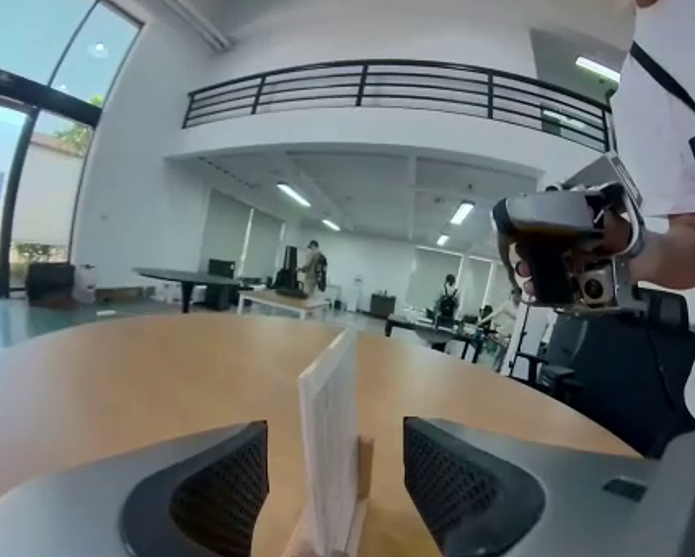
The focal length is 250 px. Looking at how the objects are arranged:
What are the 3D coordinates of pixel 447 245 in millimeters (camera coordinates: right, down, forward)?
(2128, -714, 5078)

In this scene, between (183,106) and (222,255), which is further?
(222,255)

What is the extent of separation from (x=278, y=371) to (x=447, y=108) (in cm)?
317.0

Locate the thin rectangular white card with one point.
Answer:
[327, 445]

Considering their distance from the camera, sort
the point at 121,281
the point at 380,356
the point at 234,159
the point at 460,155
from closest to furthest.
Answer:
the point at 380,356 → the point at 460,155 → the point at 121,281 → the point at 234,159

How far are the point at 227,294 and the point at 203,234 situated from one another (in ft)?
4.320

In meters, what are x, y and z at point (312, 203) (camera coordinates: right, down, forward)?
(-0.712, -1.560, 4.990)

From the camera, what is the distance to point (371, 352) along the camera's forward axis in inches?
22.07

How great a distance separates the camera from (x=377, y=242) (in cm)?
548.8

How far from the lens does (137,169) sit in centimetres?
288.4

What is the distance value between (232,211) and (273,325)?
534.4 cm

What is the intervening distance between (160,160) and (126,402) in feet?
14.966

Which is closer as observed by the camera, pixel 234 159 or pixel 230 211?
pixel 234 159

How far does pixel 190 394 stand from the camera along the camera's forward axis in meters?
0.244

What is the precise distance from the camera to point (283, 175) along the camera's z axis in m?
4.381

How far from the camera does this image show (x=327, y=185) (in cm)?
456.1

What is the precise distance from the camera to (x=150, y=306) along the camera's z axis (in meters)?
2.984

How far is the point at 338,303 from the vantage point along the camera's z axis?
5719 millimetres
